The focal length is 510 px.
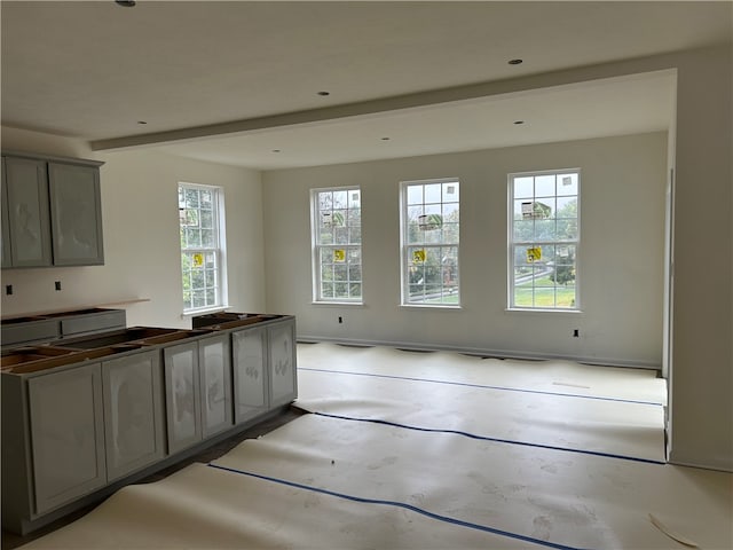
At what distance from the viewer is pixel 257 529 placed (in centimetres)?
275

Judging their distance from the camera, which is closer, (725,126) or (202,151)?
(725,126)

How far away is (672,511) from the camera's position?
9.49ft

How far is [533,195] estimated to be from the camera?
22.2ft

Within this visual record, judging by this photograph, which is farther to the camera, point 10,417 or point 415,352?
point 415,352

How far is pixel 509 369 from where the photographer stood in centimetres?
617

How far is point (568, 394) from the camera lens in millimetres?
5113

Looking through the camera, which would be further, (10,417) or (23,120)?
(23,120)

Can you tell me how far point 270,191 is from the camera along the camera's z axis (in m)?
8.48

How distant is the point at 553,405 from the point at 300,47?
3758mm

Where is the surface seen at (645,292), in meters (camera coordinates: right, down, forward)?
(3.35, 0.21, 6.18)

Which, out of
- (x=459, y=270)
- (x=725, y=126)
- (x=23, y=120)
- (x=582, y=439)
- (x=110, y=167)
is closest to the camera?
(x=725, y=126)

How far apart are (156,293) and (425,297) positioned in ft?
12.1

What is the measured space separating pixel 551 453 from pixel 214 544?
238 centimetres

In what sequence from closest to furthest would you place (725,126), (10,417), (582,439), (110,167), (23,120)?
(10,417) < (725,126) < (582,439) < (23,120) < (110,167)

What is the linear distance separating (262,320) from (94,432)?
182 cm

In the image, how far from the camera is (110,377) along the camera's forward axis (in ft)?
10.4

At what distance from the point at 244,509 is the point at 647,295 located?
17.4ft

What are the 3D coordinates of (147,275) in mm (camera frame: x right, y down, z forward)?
(-2778, 7, 6512)

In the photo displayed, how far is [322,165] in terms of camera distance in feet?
26.2

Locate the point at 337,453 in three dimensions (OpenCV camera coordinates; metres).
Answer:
(-0.21, 1.31, 3.78)

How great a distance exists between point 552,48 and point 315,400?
3563 mm

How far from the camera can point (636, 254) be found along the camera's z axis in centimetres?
620
